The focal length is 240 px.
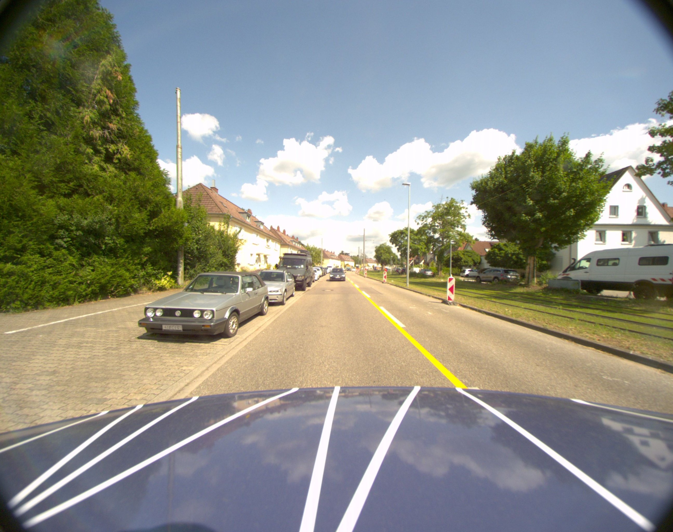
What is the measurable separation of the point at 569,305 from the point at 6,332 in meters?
18.7

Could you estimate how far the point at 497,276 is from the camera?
22.2 meters

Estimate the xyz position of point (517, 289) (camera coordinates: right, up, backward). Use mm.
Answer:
(13338, -1529, -17518)

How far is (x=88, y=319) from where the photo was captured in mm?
6485

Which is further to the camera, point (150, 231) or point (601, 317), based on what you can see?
point (150, 231)

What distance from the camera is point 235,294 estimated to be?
22.0 feet

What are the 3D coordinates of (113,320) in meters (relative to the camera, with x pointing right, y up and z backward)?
(-6.13, -1.43, -6.45)

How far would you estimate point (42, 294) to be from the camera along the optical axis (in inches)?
267

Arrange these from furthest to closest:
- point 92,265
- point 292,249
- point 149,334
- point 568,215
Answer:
point 292,249, point 568,215, point 92,265, point 149,334

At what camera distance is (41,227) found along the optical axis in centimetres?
696

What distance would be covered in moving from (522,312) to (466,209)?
31.0 metres

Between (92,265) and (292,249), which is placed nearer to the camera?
(92,265)

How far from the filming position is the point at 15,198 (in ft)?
21.0

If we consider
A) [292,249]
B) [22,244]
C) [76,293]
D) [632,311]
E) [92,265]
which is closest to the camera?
[22,244]

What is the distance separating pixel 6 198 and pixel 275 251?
36469mm

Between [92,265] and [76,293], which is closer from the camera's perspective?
[76,293]

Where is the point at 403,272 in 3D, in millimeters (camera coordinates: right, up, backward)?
(14722, -978, -53127)

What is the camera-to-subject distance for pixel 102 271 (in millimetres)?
8454

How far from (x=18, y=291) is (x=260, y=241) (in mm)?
28308

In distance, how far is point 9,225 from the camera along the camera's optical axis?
21.1 feet

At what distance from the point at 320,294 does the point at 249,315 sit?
7997 mm

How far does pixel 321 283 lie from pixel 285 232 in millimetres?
43269

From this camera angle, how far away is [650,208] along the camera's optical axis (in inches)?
1018
